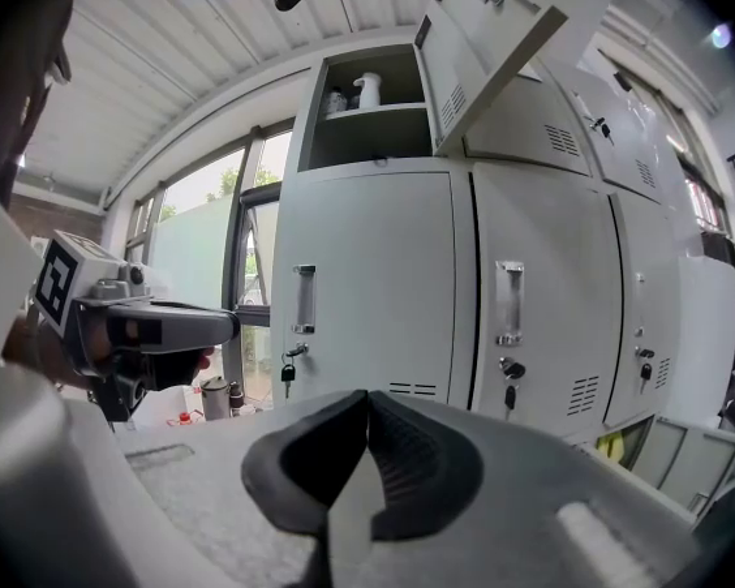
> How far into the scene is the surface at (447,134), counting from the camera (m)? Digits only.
0.228
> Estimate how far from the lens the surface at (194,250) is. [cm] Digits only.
131.2
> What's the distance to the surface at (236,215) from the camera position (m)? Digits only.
1.186
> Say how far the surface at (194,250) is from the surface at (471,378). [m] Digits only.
1.977
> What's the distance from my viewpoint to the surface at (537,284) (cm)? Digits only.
21.2
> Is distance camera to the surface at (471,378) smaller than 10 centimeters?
Nope
